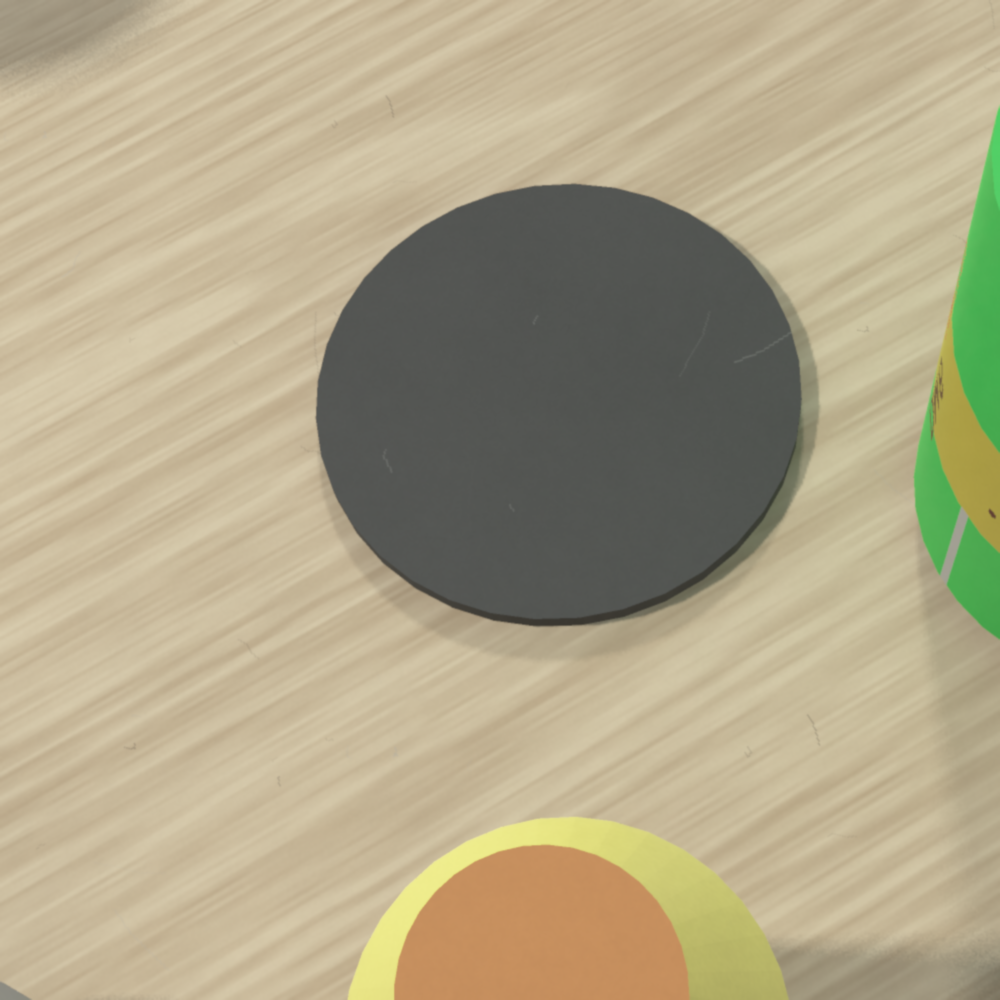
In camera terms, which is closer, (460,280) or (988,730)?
(988,730)

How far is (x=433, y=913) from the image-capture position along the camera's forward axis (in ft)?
0.633

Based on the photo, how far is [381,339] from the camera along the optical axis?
35.1cm

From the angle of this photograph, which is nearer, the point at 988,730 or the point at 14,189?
the point at 988,730

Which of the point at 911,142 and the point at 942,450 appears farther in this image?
the point at 911,142

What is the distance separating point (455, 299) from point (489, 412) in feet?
0.082

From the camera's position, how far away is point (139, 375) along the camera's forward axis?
1.175 feet

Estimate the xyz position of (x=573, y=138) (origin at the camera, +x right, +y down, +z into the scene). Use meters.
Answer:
(0.015, -0.072, 0.370)

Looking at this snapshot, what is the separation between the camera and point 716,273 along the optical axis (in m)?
0.349

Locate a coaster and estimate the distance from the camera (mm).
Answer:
(559, 404), 342 mm

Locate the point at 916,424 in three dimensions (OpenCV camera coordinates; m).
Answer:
(0.075, -0.014, 0.337)

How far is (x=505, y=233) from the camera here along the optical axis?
1.174 ft

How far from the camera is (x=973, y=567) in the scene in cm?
30.1

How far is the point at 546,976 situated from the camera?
18.9 centimetres

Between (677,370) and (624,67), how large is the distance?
0.236ft

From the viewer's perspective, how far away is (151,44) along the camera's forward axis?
39.0 cm

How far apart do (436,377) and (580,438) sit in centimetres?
3.0
